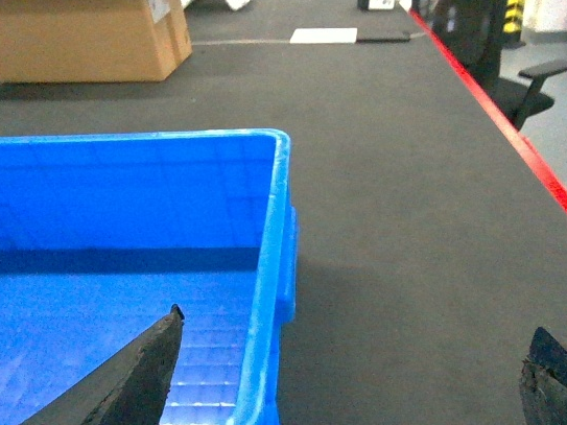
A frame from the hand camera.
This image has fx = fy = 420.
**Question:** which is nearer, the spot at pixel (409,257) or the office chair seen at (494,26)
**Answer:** spot at pixel (409,257)

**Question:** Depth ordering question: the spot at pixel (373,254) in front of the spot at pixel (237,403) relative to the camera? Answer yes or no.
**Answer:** no

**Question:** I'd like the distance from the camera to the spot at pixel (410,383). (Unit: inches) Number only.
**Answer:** 15.5

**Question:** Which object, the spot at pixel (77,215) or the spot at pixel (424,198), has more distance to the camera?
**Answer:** spot at pixel (424,198)

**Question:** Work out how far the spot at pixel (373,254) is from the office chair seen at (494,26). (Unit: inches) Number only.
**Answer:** 55.7

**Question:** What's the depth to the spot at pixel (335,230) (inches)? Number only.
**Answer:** 23.6

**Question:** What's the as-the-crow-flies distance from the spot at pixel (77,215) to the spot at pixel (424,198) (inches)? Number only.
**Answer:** 19.5

